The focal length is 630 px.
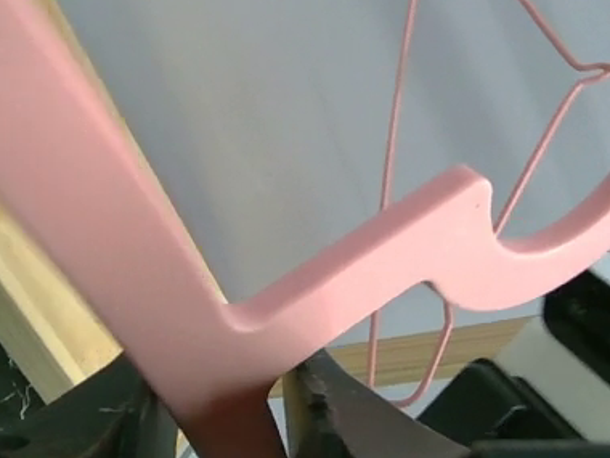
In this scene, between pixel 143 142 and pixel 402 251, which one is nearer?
pixel 402 251

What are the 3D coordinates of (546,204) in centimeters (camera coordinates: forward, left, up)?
(60.1, -22.1, 2.2)

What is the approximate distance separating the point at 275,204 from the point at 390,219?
582 millimetres

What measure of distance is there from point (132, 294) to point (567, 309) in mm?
157

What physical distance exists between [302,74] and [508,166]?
0.213m

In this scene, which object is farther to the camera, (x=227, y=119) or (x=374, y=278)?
(x=227, y=119)

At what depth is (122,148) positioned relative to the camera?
77 millimetres

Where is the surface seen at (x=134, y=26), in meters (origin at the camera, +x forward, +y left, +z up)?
(0.657, 0.182, 0.215)

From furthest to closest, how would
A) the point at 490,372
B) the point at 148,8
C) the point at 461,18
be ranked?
1. the point at 148,8
2. the point at 461,18
3. the point at 490,372

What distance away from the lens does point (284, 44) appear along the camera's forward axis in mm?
618

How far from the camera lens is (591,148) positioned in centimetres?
56.9

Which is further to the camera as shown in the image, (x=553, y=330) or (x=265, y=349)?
(x=553, y=330)

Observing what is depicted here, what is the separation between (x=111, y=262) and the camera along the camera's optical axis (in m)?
0.083

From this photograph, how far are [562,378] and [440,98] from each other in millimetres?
422

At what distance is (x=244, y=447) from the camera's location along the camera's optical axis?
11.3 cm

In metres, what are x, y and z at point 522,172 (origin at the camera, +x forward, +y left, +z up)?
(0.594, -0.197, 0.051)

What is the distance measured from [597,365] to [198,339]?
15.1 centimetres

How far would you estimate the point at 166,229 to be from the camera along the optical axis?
0.084 meters

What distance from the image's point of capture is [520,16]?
0.543m

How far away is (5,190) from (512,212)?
1.936ft

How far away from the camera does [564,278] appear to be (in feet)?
0.462

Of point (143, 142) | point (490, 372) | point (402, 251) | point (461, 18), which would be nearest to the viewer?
point (402, 251)

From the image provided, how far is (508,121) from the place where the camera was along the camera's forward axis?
0.582 metres
